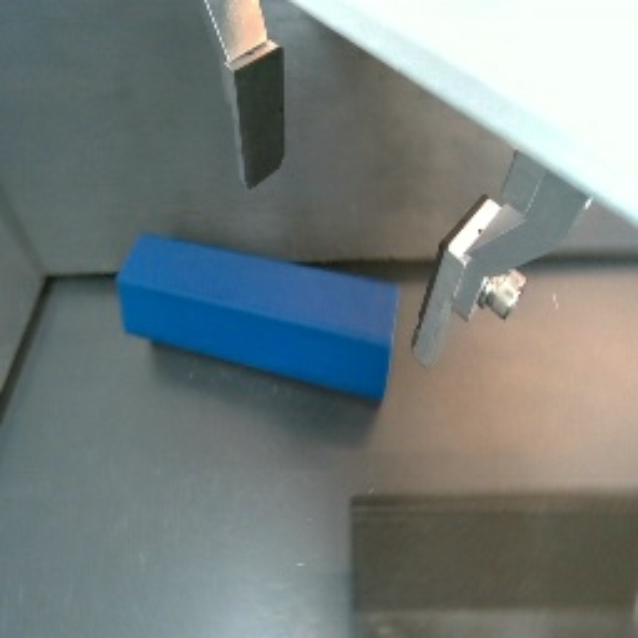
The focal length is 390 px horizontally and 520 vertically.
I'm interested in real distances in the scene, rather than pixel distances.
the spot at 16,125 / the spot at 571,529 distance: 13.6 inches
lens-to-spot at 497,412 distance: 8.4 inches
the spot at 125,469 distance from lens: 8.3 inches
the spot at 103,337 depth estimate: 9.8 inches
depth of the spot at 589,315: 9.3 inches
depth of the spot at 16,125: 9.7 inches
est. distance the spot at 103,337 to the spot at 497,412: 9.4 inches
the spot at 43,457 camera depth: 8.5 inches
